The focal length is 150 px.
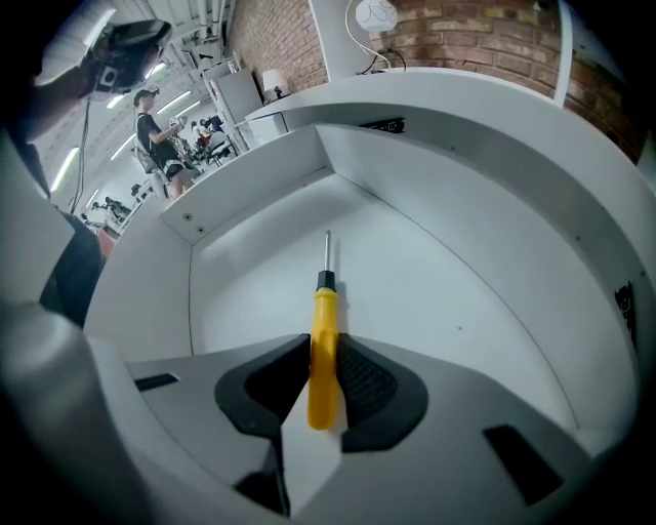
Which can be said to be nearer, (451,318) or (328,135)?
(451,318)

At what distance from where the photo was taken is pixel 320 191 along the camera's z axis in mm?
221

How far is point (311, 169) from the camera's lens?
25.2 cm

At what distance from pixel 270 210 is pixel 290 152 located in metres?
0.103

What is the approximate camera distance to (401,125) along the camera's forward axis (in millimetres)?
271

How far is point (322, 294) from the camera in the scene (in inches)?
4.51

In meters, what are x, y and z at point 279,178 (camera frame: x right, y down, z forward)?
(-0.086, -0.143, 0.238)

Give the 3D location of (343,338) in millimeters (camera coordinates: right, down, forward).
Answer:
(10, 52, 98)

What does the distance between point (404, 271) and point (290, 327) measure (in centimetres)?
11.2

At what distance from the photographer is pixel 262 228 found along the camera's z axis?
203 millimetres

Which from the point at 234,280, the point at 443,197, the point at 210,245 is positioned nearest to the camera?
the point at 443,197

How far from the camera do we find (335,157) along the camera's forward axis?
21.2cm

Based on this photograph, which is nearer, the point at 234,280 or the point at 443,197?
the point at 443,197

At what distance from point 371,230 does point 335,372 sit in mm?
138

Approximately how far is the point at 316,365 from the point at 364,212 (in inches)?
6.46

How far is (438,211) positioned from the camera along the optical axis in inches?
4.73

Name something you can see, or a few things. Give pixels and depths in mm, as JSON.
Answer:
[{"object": "screwdriver", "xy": [324, 318], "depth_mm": 108}, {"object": "open drawer", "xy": [440, 298], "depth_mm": 111}]

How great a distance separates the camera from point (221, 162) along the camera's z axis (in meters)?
2.879
